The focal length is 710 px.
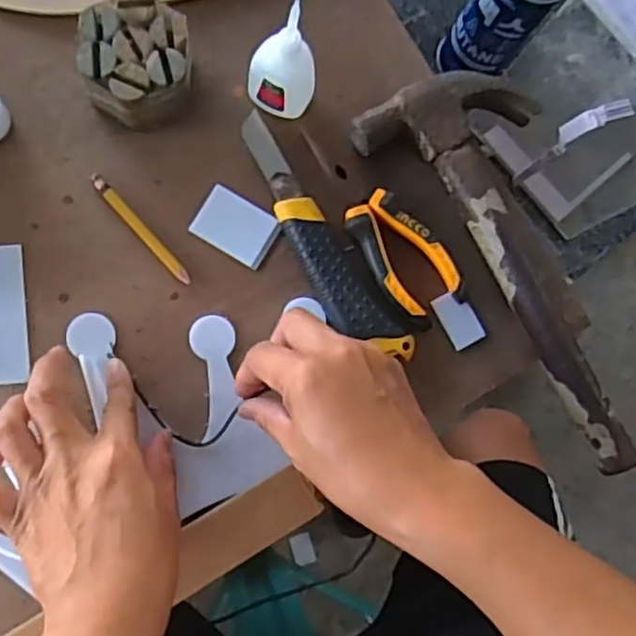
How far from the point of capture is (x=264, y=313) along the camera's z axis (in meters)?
0.48

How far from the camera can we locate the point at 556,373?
1.585 ft

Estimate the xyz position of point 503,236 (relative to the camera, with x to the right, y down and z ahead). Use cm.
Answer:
(12.4, -5.4, 48.4)

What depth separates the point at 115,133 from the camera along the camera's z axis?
48.4cm

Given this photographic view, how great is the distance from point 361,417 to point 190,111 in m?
0.26

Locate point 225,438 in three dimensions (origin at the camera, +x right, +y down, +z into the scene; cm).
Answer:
(-6.1, 8.0, 46.0)

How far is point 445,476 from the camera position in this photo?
0.37 meters

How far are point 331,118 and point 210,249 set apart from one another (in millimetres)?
126

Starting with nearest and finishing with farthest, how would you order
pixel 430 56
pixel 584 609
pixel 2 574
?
pixel 584 609
pixel 2 574
pixel 430 56

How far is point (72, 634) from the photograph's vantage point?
337mm

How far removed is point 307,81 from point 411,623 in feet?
1.25

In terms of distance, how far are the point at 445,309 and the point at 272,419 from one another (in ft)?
0.49

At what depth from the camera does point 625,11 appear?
1.691ft

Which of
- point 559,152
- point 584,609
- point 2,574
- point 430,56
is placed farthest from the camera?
point 430,56

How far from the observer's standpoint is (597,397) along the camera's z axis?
0.48 meters

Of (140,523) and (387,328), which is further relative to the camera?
(387,328)

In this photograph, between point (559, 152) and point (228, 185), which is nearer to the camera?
point (228, 185)

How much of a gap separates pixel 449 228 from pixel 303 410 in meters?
0.20

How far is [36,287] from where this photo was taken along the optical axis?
463 mm

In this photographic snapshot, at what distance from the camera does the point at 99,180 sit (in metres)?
0.47

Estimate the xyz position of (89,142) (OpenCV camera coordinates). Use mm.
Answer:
(-158, -121, 481)

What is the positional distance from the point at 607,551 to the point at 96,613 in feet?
3.65

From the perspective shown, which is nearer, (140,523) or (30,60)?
(140,523)
